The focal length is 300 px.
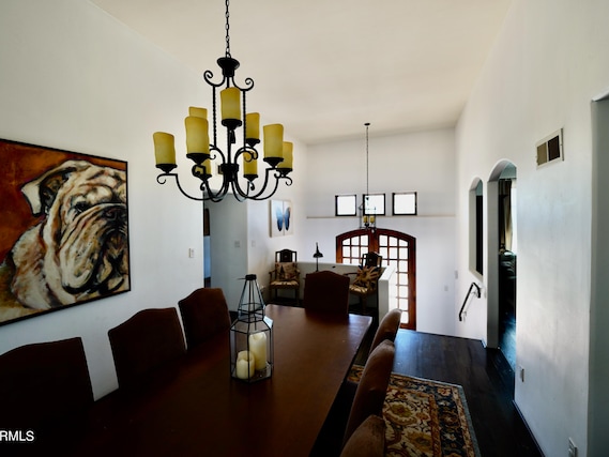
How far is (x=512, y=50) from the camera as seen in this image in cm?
252

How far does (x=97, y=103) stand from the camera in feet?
7.92

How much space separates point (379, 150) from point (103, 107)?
221 inches

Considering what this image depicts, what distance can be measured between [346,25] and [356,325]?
262 cm

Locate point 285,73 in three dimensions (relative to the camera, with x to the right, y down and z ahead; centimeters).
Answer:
(-23, -188, 361)

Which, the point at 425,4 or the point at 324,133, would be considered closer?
the point at 425,4

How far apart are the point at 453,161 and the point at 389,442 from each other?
18.8 ft

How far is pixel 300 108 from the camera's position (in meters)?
4.85

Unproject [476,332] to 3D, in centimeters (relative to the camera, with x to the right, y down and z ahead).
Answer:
(231, 139, 404)

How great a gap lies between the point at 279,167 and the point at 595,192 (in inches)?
64.2

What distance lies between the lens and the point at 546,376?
192 centimetres

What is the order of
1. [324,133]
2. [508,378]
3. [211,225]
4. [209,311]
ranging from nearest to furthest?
[209,311], [508,378], [211,225], [324,133]

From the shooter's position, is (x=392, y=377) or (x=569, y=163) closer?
(x=569, y=163)

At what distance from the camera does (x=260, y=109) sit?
4864mm

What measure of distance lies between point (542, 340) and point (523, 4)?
241 cm

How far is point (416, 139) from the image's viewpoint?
6.56 m

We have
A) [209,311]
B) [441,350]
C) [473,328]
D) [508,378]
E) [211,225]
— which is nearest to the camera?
[209,311]

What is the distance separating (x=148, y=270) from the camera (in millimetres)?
2913

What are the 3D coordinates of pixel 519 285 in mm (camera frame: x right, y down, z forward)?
(1749, 461, 2457)

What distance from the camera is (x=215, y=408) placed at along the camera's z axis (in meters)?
1.28

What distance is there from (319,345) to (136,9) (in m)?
3.02

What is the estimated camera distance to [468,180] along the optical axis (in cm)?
477
